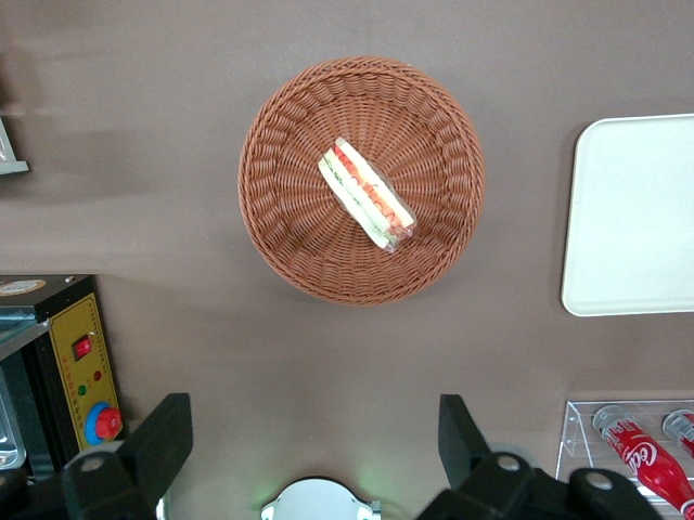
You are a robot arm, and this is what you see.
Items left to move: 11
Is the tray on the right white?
Yes, the tray on the right is white.
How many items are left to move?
There are 11 items left to move.
Looking at the wrist feed, should the fingers be moved up or down to point at the round reddish-brown wicker basket near (285, 234)?
Up
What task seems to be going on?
Picking up or serving food items
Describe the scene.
A wrist or gripper camera looks down on a grey surface with a round woven basket holding a wrapped sandwich. A white tray is on the right, and red bottles lie in a clear holder at the lower right. A black and yellow machine with a red button stands at the left, and dark gripper fingers show along the bottom edge.
